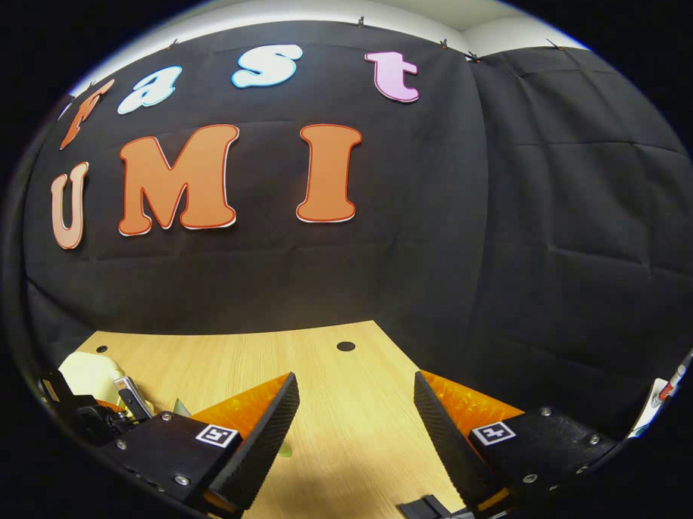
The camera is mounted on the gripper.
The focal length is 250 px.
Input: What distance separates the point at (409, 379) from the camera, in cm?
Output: It's about 45.9 centimeters away.
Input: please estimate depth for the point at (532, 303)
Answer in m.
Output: I'd say 0.505 meters.
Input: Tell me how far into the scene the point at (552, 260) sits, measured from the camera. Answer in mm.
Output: About 456 millimeters.
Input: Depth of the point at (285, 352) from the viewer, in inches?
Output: The point at (285, 352) sits about 22.8 inches away.
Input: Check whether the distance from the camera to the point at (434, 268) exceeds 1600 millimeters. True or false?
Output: false
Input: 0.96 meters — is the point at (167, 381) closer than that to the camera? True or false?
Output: true
